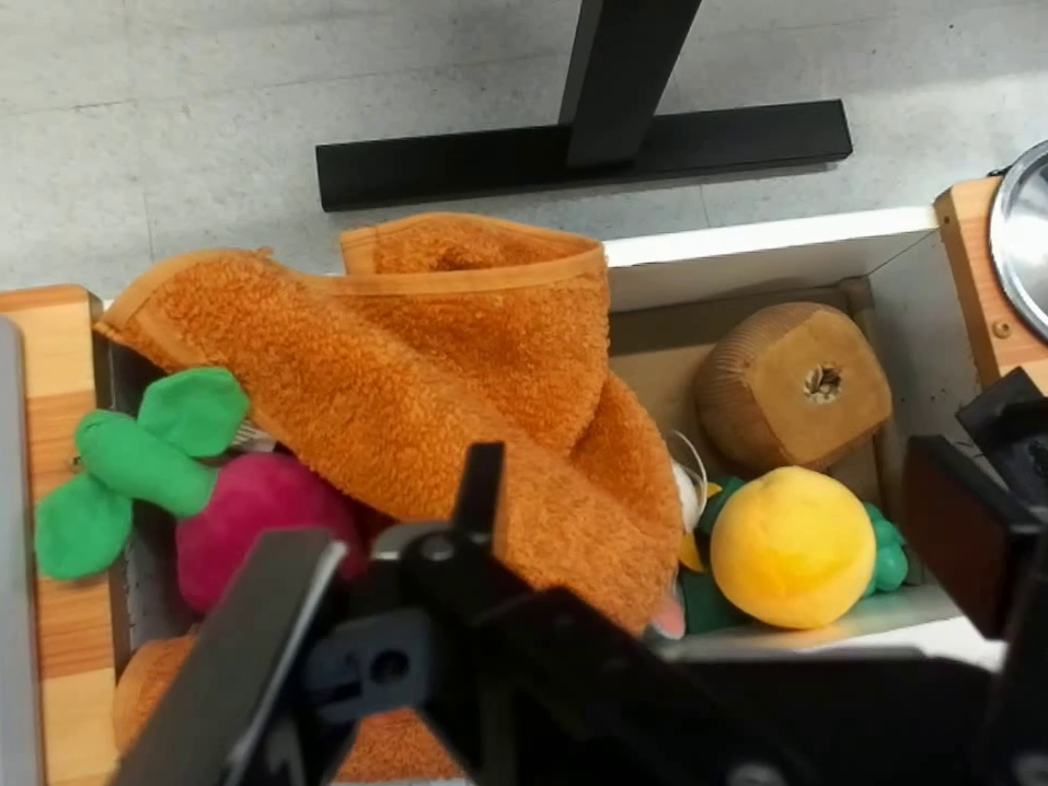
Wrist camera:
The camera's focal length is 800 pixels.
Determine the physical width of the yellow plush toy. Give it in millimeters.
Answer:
about 65 mm
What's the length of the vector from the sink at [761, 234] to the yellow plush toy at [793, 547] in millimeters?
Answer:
about 126 mm
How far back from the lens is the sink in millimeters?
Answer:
about 328 mm
